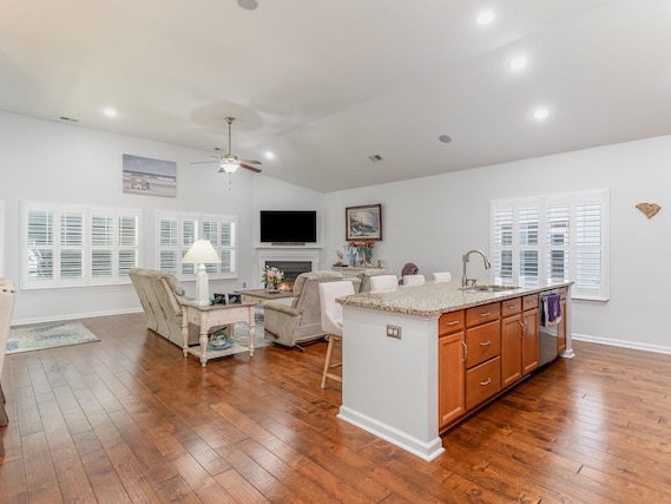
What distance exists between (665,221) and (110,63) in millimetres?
7069

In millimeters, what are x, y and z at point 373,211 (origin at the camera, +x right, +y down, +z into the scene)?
(854, -898, 8237)

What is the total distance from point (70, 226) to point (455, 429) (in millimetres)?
7212

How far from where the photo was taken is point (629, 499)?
1.90 meters

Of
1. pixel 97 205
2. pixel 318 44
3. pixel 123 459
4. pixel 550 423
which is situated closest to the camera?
pixel 123 459

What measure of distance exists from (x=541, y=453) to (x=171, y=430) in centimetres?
255

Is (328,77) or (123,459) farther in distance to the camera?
(328,77)

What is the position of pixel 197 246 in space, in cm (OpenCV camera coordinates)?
(-161, -7, 438)

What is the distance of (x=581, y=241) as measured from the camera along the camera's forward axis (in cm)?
520

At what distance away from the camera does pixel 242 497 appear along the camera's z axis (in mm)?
1974

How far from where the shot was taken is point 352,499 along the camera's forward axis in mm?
1936

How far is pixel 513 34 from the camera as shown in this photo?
3.46m

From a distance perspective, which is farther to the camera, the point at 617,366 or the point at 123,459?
the point at 617,366

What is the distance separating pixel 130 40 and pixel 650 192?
21.0 feet

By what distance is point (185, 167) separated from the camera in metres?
8.21

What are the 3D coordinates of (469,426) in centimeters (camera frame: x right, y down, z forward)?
(101, 130, 273)

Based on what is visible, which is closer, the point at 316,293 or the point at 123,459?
the point at 123,459

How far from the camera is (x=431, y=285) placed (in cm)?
391

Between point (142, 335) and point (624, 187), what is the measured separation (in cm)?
712

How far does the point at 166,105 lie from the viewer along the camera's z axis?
5.65 metres

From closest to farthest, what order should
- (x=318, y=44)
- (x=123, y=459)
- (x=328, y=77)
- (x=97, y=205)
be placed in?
1. (x=123, y=459)
2. (x=318, y=44)
3. (x=328, y=77)
4. (x=97, y=205)

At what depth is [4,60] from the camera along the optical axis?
4.52m

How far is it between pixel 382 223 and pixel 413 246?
96cm
